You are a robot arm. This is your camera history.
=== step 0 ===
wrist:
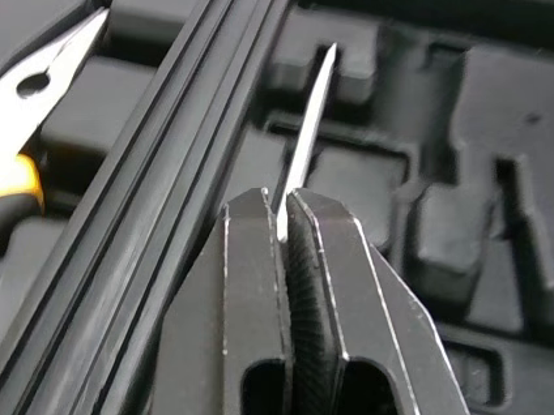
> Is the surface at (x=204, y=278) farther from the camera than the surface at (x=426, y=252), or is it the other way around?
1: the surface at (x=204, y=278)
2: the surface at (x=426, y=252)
2
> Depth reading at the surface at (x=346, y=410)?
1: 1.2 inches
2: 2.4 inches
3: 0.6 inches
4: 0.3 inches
2
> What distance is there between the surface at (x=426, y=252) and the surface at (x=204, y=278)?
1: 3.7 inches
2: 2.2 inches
2
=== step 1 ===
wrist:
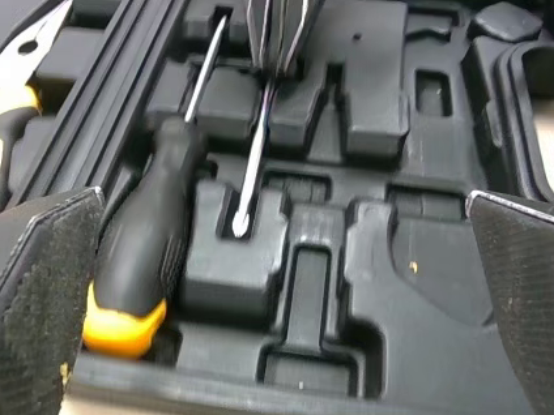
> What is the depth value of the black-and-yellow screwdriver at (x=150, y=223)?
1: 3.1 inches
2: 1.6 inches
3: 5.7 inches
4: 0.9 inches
3
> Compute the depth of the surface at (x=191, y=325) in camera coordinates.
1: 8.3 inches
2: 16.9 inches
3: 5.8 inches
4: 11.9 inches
3
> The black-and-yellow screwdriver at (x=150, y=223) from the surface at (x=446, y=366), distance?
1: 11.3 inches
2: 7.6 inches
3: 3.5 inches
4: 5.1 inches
3
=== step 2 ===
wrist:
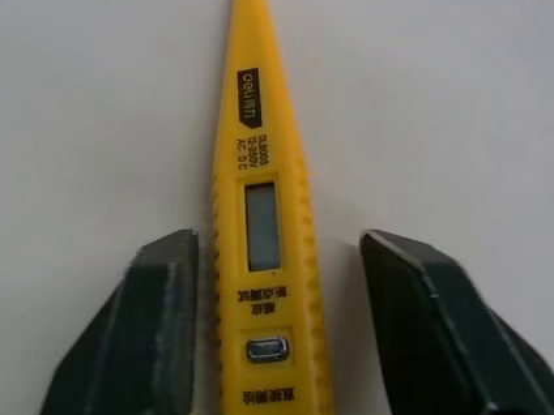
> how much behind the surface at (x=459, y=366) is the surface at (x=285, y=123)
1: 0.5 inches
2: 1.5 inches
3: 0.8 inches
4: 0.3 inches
2
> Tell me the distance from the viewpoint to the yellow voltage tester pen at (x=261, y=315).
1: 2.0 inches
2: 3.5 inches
2
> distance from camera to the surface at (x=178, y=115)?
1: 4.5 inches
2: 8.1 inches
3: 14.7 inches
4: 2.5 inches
1
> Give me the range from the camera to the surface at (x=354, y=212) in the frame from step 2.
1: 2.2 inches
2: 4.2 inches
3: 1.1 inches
2
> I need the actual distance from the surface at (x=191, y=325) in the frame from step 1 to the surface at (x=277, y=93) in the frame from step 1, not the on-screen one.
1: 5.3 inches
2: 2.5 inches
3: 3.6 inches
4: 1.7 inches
3
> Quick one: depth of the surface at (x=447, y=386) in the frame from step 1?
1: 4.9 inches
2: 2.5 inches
1
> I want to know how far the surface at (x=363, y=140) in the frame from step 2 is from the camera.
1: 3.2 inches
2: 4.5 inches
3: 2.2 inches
2
